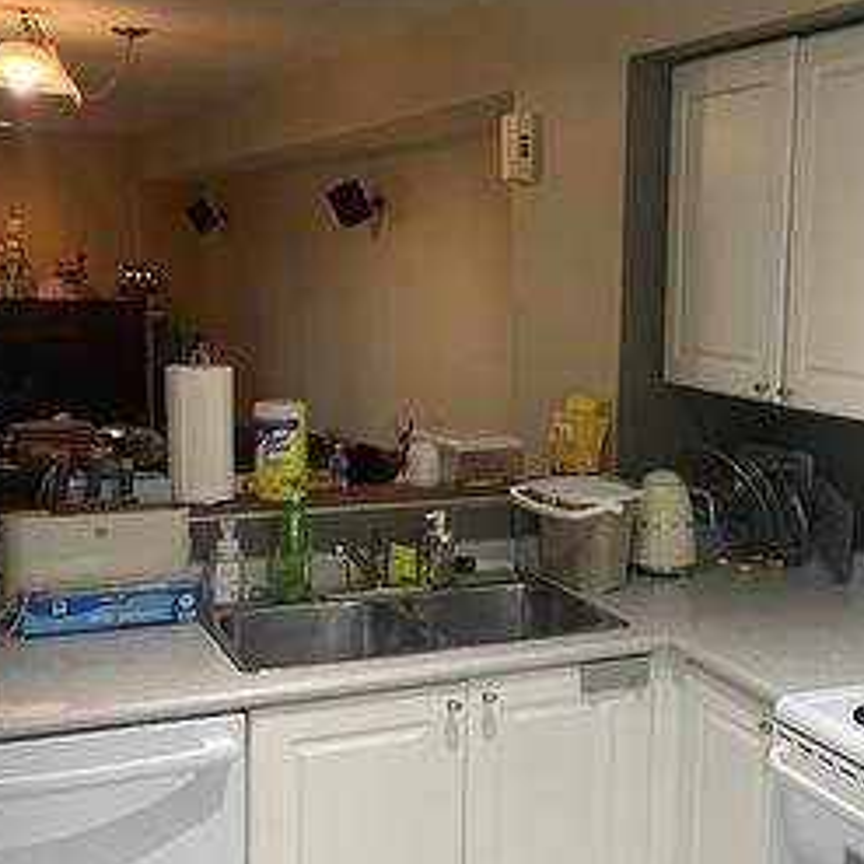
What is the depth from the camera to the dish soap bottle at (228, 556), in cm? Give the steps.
Edge pixels: (228, 517), (228, 605)
True size across the view: about 18.2 cm
Size in the image = 605 - 517 = 88 px
Focal length: about 1320 px
Distance from the camera = focal length * true size / size in the image = 1320 * 18.2 / 88 = 273.0 cm
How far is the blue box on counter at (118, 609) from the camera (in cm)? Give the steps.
Edge pixels: (11, 616), (201, 600)
True size across the view: about 36.6 cm
Size in the image = sqrt((201 - 11)^2 + (616 - 600)^2) = 191 px
Distance from the camera = focal length * true size / size in the image = 1320 * 36.6 / 191 = 252.9 cm
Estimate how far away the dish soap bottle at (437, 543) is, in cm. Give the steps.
Edge pixels: (440, 508), (439, 586)
True size across the view: about 17.3 cm
Size in the image = sqrt((440 - 439)^2 + (586 - 508)^2) = 78 px
Distance from the camera = focal length * true size / size in the image = 1320 * 17.3 / 78 = 292.8 cm
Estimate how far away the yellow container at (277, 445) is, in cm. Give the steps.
Edge pixels: (280, 400), (280, 501)
True size across the view: about 22.0 cm
Size in the image = 501 - 400 = 101 px
Distance from the camera = focal length * true size / size in the image = 1320 * 22.0 / 101 = 287.5 cm
